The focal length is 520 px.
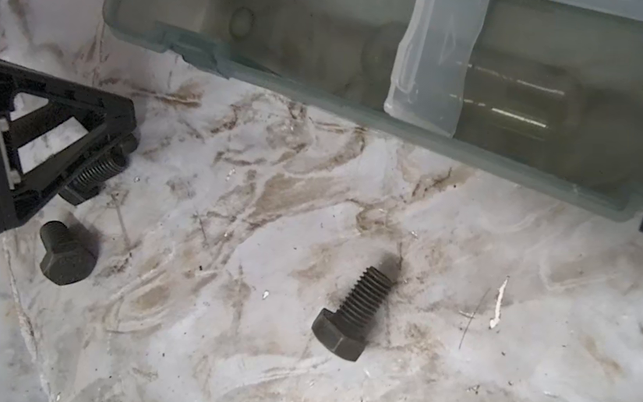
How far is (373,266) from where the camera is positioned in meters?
0.221

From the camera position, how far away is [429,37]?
167mm

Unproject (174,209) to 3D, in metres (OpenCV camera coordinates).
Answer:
(-0.072, 0.006, 0.288)

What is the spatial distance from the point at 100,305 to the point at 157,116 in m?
0.101

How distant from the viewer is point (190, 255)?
0.279 metres

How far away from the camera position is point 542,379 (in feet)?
0.579

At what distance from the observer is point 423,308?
20.6cm

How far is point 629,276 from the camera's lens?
164mm

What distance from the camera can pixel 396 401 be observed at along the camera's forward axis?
0.681 ft

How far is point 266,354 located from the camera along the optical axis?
24.6 cm

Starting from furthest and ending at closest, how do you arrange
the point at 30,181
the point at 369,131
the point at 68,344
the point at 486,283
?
the point at 68,344 > the point at 30,181 > the point at 369,131 > the point at 486,283

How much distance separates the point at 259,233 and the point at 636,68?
172mm

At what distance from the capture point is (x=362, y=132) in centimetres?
23.2

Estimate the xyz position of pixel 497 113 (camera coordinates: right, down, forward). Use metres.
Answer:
(0.069, -0.031, 0.196)

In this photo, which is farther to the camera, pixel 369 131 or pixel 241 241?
pixel 241 241

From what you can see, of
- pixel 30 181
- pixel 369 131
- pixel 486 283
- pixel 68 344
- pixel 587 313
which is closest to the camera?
pixel 587 313

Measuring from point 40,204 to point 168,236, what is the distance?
0.181 ft

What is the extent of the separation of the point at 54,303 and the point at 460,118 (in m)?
0.257

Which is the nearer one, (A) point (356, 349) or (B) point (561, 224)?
(B) point (561, 224)

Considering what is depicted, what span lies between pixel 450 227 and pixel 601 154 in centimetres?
6.2

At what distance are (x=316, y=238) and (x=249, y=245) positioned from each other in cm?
3.8

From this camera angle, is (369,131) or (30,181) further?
(30,181)

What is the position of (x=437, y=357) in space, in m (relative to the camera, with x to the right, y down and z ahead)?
(0.047, 0.058, 0.200)
